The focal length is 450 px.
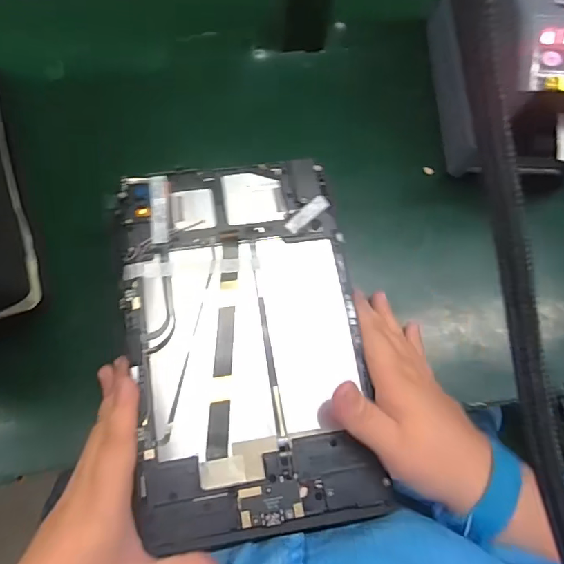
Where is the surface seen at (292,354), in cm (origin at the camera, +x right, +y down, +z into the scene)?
(0.6, 4.7, 29.4)

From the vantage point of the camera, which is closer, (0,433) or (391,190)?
(0,433)

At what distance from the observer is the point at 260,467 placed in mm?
269

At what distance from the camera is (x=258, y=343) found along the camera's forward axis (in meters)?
0.295

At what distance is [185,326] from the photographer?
29.3cm

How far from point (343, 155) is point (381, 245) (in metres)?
0.104

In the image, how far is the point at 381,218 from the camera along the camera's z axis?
0.393 meters

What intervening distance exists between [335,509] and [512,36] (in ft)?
1.039

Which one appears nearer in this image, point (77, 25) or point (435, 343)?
point (435, 343)

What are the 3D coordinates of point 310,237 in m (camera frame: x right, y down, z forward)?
(0.020, -0.031, 0.320)

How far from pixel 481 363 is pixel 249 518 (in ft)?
0.658

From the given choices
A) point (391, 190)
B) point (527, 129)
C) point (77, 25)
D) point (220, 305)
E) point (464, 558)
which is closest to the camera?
point (464, 558)

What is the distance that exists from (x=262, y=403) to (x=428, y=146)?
0.895 ft

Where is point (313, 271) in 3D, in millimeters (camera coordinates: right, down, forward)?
(22, -7, 316)

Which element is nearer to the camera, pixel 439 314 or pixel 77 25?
pixel 439 314

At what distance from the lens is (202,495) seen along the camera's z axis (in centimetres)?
26.1

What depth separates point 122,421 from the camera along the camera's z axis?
25.7 centimetres

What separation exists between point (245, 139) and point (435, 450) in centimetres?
35.4

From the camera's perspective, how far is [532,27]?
0.288 m

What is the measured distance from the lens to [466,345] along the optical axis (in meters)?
0.348

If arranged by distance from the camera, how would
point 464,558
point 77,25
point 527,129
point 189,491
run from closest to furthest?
point 464,558 < point 189,491 < point 527,129 < point 77,25

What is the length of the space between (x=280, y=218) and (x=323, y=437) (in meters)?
0.150

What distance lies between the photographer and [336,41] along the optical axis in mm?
450
